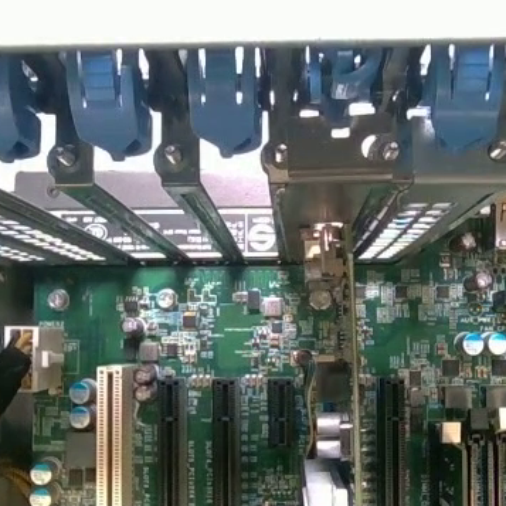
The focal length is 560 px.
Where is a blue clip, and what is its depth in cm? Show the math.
Position in the image: (230, 88)
Edges: (190, 104), (258, 100)
Apparent size = √((258 − 190)² + (104 − 100)²) = 68 px
Real size ≈ 1.1 cm
Distance from the camera = focal length × real size / apparent size = 560 × 1.1 / 68 = 9.1 cm
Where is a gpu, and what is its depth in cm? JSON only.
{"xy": [328, 452], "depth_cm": 15.7}
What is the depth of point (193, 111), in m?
0.093
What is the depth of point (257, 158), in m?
0.104
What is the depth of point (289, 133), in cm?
10.4
